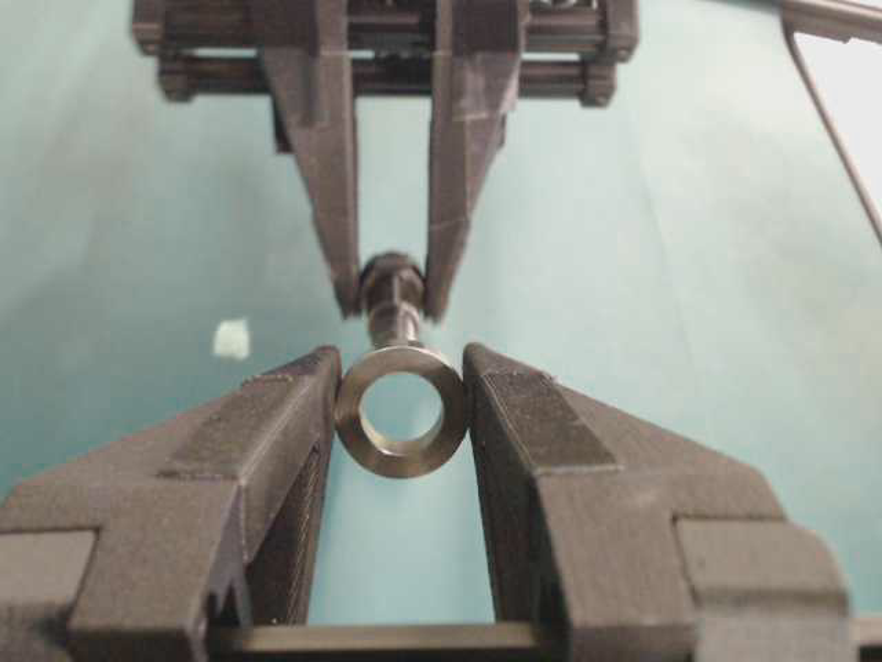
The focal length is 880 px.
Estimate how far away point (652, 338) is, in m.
0.37
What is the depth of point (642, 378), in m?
0.35
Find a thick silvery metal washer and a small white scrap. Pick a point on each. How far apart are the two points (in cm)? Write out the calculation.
Thick silvery metal washer: at (403, 410), depth: about 31.6 cm
Small white scrap: at (232, 337), depth: about 31.8 cm
Gap in the image plane: about 6.7 cm
Depth gap = 31.8 - 31.6 = 0.2 cm
Distance = sqrt(gap in the image plane^2 + depth gap^2) = sqrt(6.7^2 + 0.2^2) = 6.7 cm
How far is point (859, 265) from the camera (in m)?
0.43
